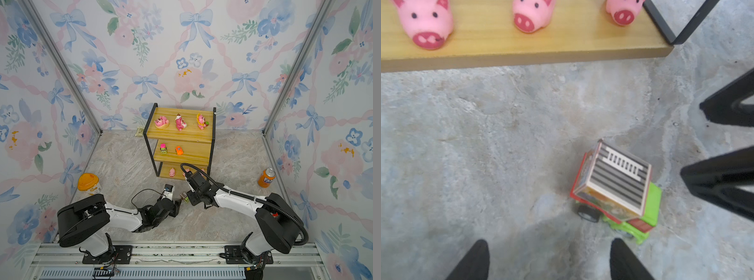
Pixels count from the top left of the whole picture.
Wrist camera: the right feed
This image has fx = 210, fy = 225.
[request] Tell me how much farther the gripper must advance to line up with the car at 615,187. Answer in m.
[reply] 0.015 m.
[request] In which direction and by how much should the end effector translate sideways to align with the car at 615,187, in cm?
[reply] Right: 3.2 cm.
